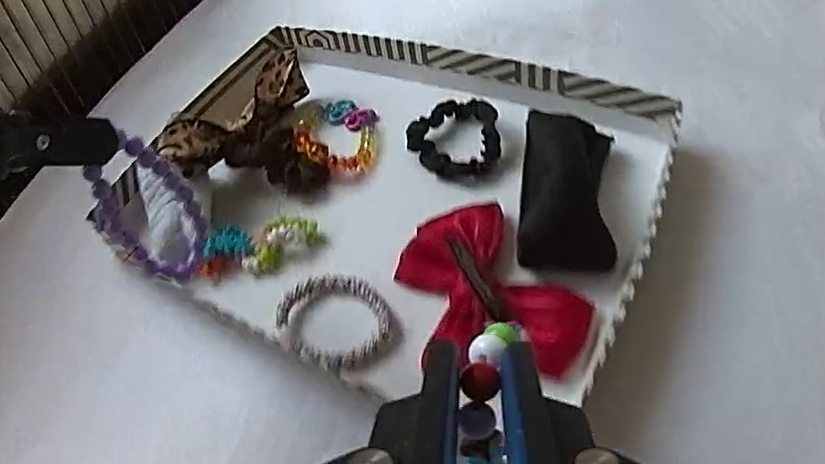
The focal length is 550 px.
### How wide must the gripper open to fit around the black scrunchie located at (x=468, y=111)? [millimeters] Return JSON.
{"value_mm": 58}

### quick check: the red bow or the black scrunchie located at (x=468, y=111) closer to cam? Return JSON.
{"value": "red bow"}

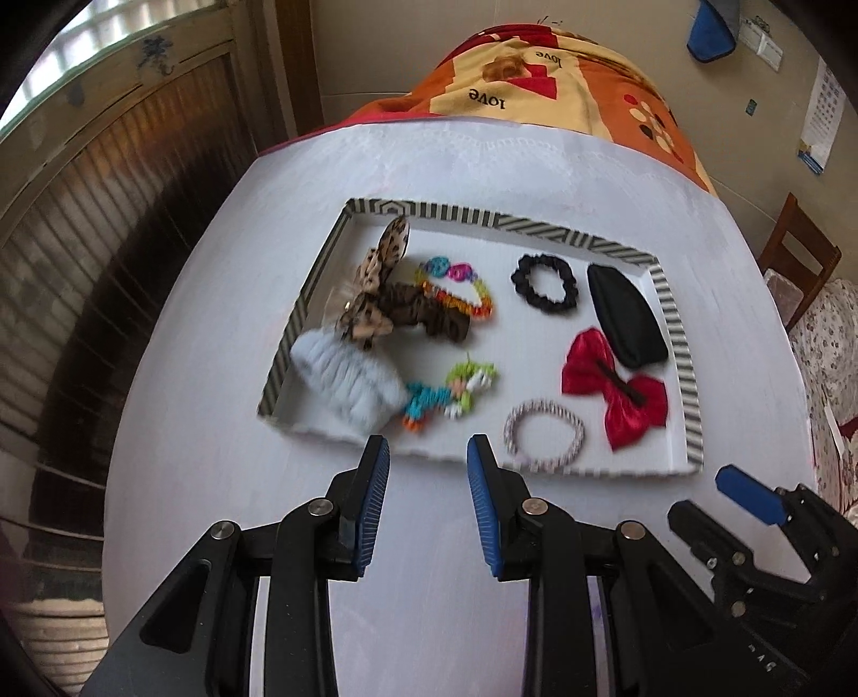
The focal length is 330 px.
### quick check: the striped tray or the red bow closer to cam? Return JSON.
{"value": "red bow"}

